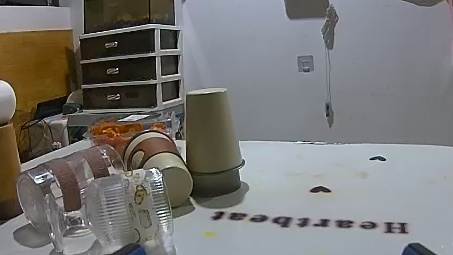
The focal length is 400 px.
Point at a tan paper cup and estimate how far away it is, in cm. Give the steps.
Position in the image: (211, 134)
Endpoints: (203, 89), (216, 172)
Size in pixels = √((216 - 203)² + (172 - 89)²) = 84 px
Real size ≈ 10.5 cm
Distance = focal length · real size / size in pixels = 400 · 10.5 / 84 = 50.0 cm
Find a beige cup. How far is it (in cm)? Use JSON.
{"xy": [150, 148], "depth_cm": 47.3}
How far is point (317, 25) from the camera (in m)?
1.25
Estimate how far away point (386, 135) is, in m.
1.27
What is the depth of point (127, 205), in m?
0.34
